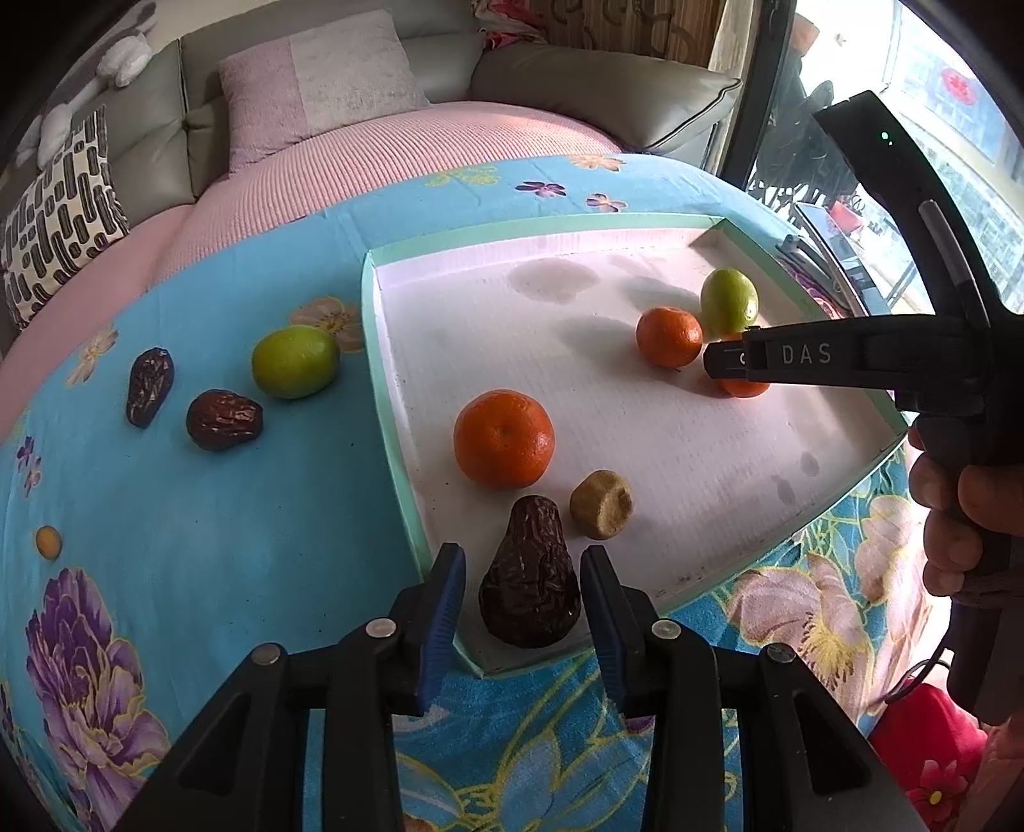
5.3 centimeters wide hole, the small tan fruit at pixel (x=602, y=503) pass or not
yes
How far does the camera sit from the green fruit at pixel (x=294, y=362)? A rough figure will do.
17 centimeters
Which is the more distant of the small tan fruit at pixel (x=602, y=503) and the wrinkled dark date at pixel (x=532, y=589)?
the small tan fruit
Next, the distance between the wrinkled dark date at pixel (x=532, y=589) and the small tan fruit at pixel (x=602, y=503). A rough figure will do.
4 centimeters
